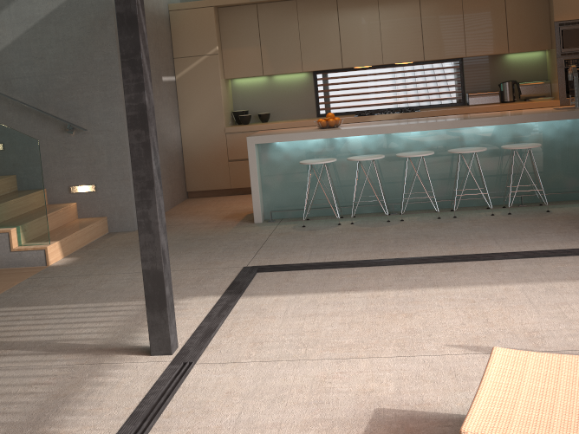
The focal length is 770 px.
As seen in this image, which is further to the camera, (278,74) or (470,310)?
(278,74)

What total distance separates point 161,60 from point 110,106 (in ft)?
5.29

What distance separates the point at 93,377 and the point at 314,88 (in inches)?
270

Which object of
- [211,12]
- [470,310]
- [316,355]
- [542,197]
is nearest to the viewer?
[316,355]

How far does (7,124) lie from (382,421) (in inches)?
243

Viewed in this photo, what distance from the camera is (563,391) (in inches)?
111

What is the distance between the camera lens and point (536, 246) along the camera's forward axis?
5964mm

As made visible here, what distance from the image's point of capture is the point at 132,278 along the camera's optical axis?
241 inches

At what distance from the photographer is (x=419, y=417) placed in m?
3.34

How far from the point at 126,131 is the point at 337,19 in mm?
3314

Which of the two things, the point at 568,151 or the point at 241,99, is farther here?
the point at 241,99

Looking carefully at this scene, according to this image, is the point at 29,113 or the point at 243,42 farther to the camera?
the point at 243,42

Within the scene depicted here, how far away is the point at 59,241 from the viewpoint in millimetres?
7043

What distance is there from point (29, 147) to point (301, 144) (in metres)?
2.70

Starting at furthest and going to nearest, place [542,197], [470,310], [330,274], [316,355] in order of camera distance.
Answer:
[542,197] → [330,274] → [470,310] → [316,355]

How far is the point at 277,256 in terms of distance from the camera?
6397mm

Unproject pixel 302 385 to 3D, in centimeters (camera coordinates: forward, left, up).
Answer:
(378, -6, -80)

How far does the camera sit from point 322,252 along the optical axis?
6406 mm

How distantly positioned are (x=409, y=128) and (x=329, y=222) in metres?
1.22

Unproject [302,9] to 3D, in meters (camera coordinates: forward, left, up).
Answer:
(9.71, -0.16, 2.68)

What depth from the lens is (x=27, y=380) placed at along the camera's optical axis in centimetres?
412

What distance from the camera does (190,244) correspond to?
7.20 meters

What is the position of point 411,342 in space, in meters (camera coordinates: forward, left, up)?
(4.22, -0.65, -0.67)
